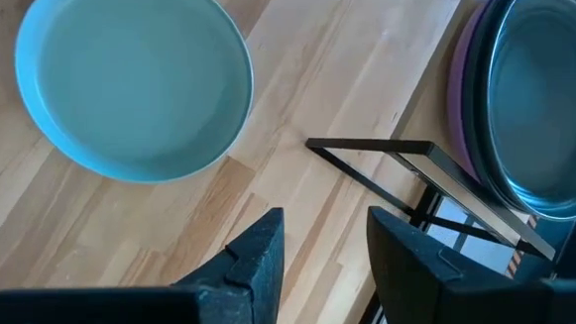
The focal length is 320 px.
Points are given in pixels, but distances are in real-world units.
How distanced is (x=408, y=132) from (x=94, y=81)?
0.880ft

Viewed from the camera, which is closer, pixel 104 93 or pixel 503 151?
pixel 503 151

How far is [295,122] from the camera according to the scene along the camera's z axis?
0.367 meters

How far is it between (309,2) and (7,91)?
293 millimetres

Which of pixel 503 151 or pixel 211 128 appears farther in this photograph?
pixel 211 128

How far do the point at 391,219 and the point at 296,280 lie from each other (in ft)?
1.061

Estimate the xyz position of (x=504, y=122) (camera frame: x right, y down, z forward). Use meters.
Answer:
(0.166, -0.030, 0.241)

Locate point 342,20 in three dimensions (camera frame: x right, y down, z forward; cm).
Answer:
(6.4, -16.6, 37.7)

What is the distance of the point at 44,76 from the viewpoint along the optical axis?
268mm

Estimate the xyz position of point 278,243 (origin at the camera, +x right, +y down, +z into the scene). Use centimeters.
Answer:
(-0.2, 2.0, 8.0)

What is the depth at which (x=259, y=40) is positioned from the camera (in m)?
0.340

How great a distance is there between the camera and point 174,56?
308 mm

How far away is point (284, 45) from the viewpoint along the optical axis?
1.153ft

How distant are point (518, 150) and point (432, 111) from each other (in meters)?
0.078

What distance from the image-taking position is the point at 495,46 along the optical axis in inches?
8.20

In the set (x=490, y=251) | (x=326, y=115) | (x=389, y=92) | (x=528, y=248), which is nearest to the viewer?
(x=528, y=248)

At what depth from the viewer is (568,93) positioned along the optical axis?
0.270 metres

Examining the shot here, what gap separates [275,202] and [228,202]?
0.176 ft

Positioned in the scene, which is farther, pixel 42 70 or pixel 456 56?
pixel 42 70

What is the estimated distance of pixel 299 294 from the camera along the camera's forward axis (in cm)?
39.2

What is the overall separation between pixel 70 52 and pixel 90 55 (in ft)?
0.047

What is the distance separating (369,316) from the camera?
43.3cm

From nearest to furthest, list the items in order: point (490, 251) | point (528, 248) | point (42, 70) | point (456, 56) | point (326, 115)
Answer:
point (456, 56) < point (42, 70) < point (528, 248) < point (326, 115) < point (490, 251)
